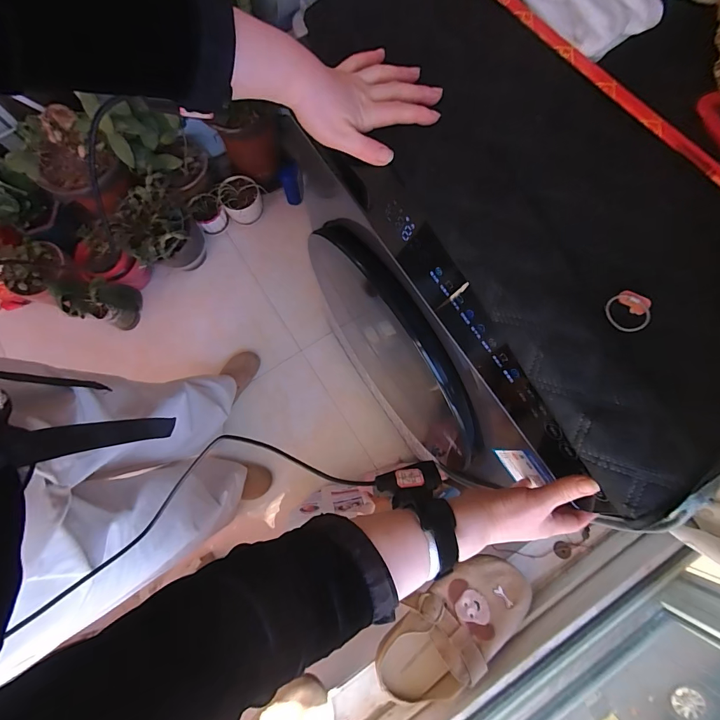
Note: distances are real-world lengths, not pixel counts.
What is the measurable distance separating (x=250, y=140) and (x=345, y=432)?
92.4 centimetres

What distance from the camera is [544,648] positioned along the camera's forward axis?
0.458m

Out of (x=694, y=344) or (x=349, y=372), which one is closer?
(x=694, y=344)

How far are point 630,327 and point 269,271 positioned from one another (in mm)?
1128

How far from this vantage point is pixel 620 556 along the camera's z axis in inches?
20.31

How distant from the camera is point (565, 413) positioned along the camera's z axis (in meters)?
0.303

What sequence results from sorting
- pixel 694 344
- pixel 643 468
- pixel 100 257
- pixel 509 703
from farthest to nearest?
pixel 100 257
pixel 509 703
pixel 694 344
pixel 643 468

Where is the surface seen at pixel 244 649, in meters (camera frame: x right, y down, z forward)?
(-0.072, 0.181, 0.228)

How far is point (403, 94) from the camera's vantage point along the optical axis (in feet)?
1.202

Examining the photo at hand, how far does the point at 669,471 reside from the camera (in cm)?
28.2

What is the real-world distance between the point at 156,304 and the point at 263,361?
427mm

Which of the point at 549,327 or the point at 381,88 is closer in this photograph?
the point at 549,327

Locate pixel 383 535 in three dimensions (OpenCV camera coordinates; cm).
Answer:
(2.0, 15.2, 31.7)

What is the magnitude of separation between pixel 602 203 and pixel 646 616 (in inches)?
19.83

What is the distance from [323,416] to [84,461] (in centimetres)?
68.7

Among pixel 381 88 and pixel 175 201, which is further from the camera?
pixel 175 201

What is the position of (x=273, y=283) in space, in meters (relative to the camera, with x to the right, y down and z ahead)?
(-0.298, -0.263, 1.254)

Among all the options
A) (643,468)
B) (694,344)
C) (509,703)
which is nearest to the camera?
(643,468)

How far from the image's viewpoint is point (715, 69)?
14.56 inches

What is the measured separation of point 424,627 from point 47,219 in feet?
4.397

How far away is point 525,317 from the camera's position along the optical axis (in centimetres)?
31.4

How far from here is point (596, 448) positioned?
29.3cm

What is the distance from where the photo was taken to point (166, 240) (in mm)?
1027
